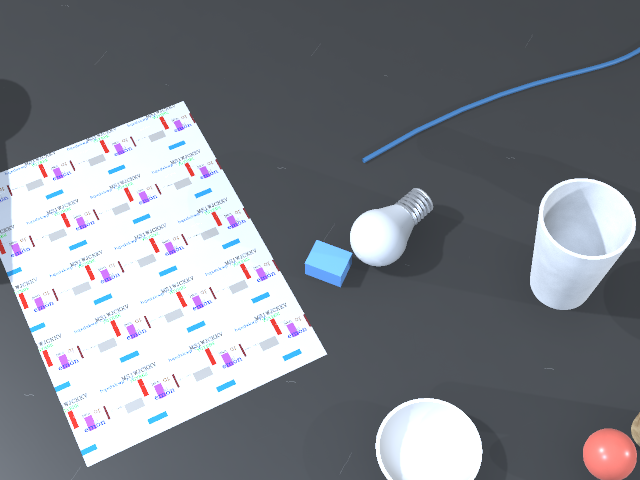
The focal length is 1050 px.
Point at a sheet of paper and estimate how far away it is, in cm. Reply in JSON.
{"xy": [145, 281], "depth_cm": 89.8}
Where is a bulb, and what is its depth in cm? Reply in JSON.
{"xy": [388, 228], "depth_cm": 87.1}
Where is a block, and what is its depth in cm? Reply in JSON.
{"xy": [328, 263], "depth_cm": 88.7}
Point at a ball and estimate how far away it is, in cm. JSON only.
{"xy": [609, 454], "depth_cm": 78.1}
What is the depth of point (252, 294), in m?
0.892
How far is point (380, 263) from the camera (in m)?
0.882
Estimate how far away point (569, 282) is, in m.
0.833
